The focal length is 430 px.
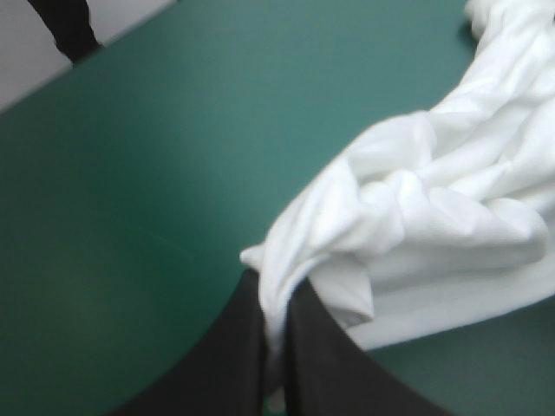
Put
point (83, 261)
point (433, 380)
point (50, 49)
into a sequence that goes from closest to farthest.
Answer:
point (433, 380), point (83, 261), point (50, 49)

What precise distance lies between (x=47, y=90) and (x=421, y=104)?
456 millimetres

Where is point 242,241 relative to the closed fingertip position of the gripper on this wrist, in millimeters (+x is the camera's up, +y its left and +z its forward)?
(-23, 33, 305)

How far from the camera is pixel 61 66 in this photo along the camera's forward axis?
1.623 metres

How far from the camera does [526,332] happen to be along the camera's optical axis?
13.87 inches

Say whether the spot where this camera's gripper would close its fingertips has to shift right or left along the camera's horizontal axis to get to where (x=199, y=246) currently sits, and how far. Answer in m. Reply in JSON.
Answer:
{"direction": "left", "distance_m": 0.076}

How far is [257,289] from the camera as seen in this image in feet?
0.333

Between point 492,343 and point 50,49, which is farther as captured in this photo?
point 50,49

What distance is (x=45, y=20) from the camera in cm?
133.6

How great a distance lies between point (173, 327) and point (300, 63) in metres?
0.312

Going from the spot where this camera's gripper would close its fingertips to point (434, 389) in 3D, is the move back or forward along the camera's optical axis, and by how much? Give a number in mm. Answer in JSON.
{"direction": "forward", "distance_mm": 230}

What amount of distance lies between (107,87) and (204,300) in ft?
0.976

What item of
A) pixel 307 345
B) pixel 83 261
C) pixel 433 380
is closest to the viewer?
pixel 307 345

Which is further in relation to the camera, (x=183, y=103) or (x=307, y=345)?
(x=183, y=103)

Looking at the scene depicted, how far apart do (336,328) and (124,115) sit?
0.482 metres

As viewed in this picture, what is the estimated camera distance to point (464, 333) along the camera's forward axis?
36.1 cm

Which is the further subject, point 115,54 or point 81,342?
point 115,54

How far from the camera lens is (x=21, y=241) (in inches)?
18.87

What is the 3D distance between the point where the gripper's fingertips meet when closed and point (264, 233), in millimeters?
302

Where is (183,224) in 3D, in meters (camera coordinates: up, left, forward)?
(-0.039, 0.094, 0.445)

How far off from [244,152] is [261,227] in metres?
0.087

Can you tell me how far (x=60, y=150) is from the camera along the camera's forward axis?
1.686 feet

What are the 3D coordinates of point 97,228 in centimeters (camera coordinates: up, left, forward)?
(-4.5, 19.0, 46.5)

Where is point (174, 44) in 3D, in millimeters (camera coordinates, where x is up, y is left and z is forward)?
(178, 124, 538)

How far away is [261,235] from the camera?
0.422 meters

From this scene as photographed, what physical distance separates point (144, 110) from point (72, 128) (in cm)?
9.3

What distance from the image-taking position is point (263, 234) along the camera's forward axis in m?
0.421
